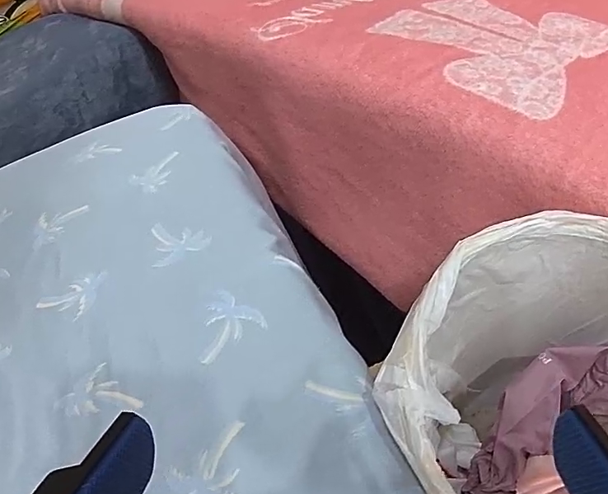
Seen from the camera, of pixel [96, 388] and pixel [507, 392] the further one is pixel [507, 392].
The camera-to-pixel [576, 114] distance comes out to 35.8 centimeters.
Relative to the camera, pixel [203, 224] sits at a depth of 36.8 centimeters.
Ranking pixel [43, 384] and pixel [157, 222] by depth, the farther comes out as pixel [157, 222].
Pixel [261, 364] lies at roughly 28.1 centimeters from the camera.
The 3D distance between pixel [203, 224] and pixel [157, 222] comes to 3.7 centimeters.
